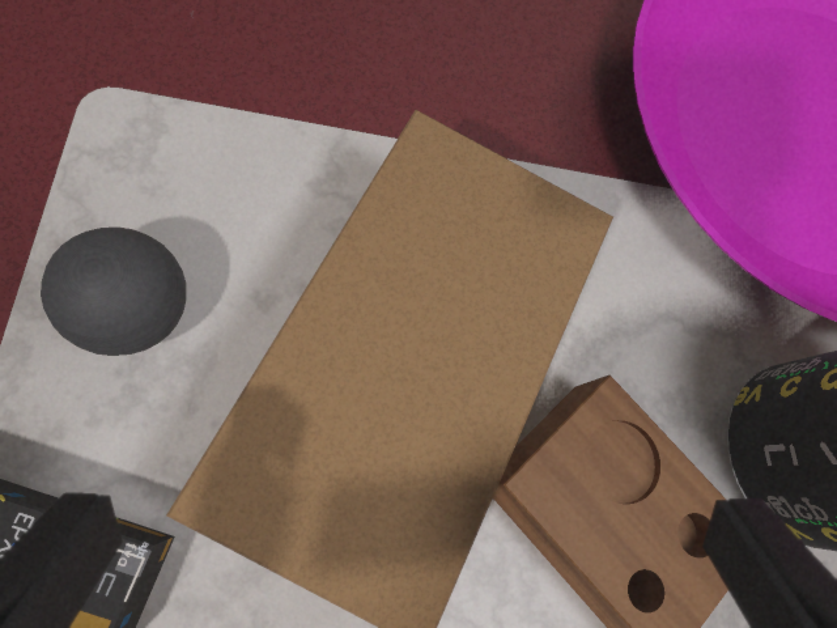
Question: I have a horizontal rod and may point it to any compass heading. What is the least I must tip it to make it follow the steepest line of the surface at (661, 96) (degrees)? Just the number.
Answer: 29

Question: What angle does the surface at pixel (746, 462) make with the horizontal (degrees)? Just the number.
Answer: 90

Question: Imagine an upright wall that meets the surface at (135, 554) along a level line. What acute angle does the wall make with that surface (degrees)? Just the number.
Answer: 90

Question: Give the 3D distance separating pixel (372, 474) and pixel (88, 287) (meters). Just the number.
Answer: 0.10

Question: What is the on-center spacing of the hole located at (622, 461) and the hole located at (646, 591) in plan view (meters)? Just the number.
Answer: 0.04

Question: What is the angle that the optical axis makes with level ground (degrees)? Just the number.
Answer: 72

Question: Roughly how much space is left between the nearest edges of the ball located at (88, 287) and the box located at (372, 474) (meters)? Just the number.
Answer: 0.04

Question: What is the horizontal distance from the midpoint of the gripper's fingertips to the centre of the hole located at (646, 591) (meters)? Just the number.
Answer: 0.09

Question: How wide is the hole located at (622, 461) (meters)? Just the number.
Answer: 0.03

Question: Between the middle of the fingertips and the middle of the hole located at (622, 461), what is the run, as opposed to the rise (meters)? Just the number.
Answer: 0.09

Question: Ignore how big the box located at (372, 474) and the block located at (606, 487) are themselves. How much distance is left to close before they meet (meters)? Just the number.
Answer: 0.01

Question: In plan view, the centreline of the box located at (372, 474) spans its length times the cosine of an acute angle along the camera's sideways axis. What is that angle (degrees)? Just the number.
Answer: 63

